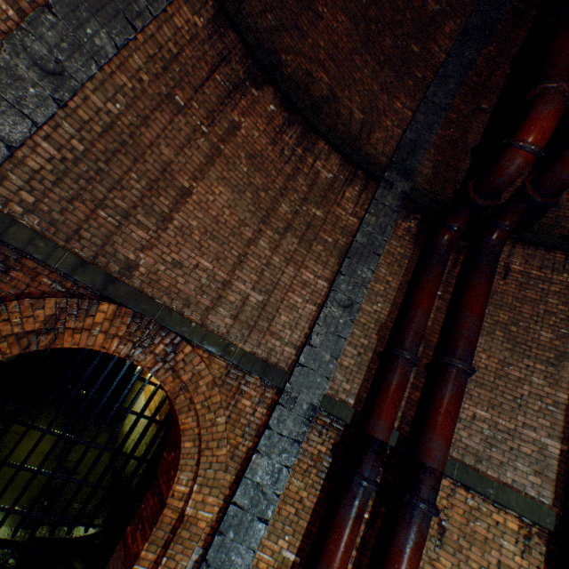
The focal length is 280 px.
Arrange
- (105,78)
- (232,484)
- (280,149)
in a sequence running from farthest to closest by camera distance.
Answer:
(280,149), (232,484), (105,78)

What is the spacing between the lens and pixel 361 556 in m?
4.41

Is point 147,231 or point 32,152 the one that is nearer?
point 32,152

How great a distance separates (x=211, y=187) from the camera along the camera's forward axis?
4.93 m

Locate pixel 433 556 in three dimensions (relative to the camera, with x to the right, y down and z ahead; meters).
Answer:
(2.27, 4.14, 4.34)

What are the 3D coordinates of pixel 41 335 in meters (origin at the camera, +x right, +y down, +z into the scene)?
(-3.11, 0.65, 3.64)

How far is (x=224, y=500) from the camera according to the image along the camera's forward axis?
14.6 ft

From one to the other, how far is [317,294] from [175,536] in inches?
171

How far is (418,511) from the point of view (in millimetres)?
4016

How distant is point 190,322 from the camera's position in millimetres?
4555

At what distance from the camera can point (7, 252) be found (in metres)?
3.38

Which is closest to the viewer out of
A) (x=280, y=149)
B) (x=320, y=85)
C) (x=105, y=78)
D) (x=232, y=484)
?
(x=105, y=78)

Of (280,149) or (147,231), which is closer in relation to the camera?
(147,231)

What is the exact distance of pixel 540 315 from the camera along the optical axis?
5.48 m

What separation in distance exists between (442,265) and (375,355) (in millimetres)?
2159

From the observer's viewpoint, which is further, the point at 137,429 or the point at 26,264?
the point at 137,429

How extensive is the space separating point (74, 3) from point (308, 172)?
4.10m

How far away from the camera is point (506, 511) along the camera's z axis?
4.39 meters

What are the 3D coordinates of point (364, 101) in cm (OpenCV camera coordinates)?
(188, -431, 671)

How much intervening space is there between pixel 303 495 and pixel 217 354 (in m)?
2.71

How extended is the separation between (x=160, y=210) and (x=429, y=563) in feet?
22.3

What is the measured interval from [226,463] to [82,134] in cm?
521

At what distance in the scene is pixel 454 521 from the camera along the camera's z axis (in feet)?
14.6
